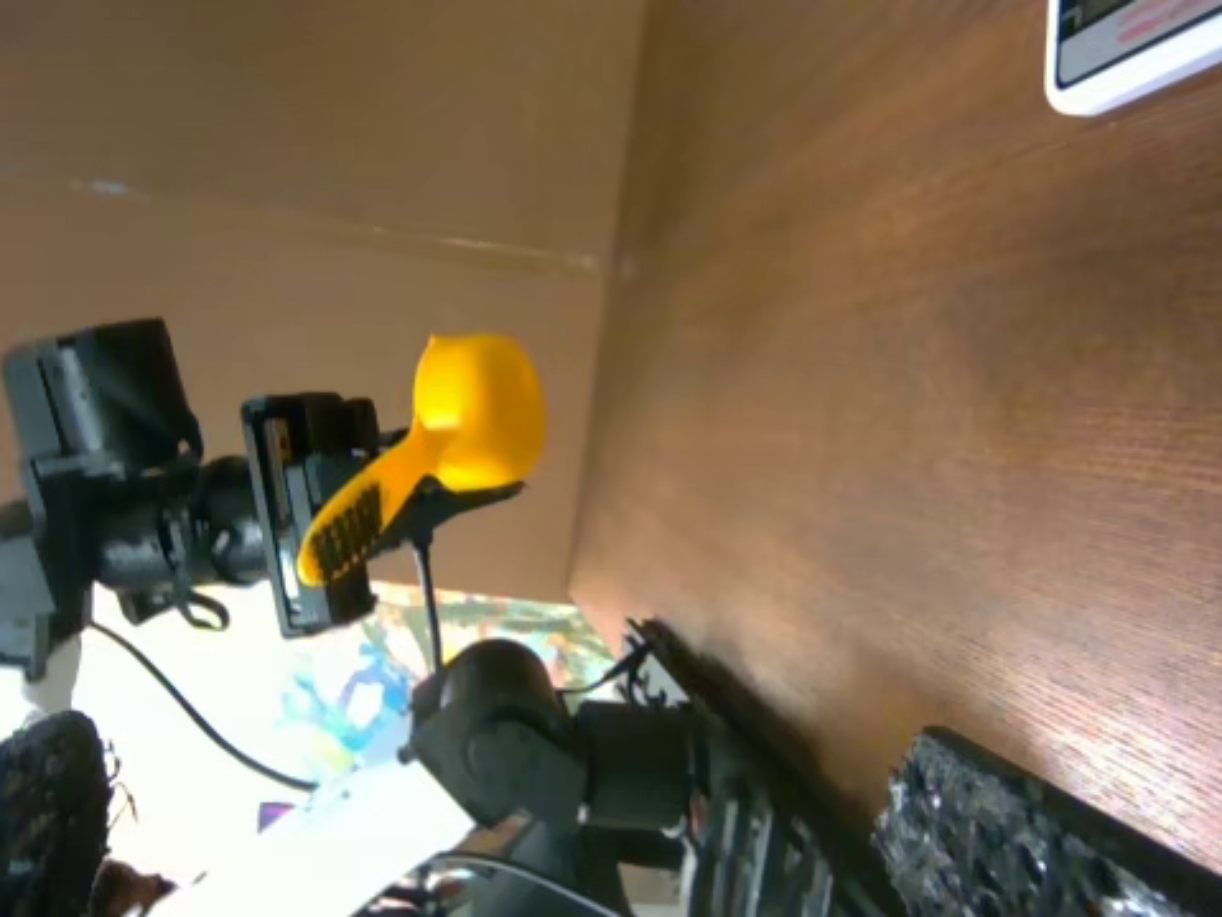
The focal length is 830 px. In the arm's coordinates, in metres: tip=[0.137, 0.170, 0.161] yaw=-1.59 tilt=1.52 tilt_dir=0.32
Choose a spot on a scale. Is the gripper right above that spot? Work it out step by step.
Scale: at (1131, 47)
Spot straight below the gripper: right of the picture
Offset right in the picture: about 0.044 m, after correcting for the viewing angle (in raw pixels, the point is left of the landing spot)
Offset up in the picture: about 0.187 m
Picture right, in the arm's axes = (cos(yaw), sin(yaw)) = (cos(-1.59), sin(-1.59)) = (-0.019, -1.000)
Picture up, in the arm's axes = (-sin(yaw), cos(yaw)) = (1.000, -0.019)
Move = offset right * picture right + offset up * picture up = 0.044 * (-0.019, -1.000) + 0.187 * (1.000, -0.019) = (0.186, -0.048) m
New position = tip + move = (0.137, 0.170) + (0.186, -0.048) = (0.323, 0.122) m
Distance to move = sqrt(0.186^2 + (-0.048)^2) = 0.192 m
Lined up (within 0.02 m)? 0.192 >= 0.02, so no
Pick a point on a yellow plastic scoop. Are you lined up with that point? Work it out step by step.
Yellow plastic scoop: at (474, 441)
Spot straight below the gripper: right of the picture
Offset right in the picture: about -0.126 m
Offset up in the picture: about 0.187 m
Picture right, in the arm's axes = (cos(yaw), sin(yaw)) = (cos(-1.59), sin(-1.59)) = (-0.019, -1.000)
Picture up, in the arm's axes = (-sin(yaw), cos(yaw)) = (1.000, -0.019)
Move = offset right * picture right + offset up * picture up = -0.126 * (-0.019, -1.000) + 0.187 * (1.000, -0.019) = (0.189, 0.122) m
New position = tip + move = (0.137, 0.170) + (0.189, 0.122) = (0.326, 0.292) m
Distance to move = sqrt(0.189^2 + 0.122^2) = 0.225 m
Lined up (within 0.02 m)? 0.225 >= 0.02, so no
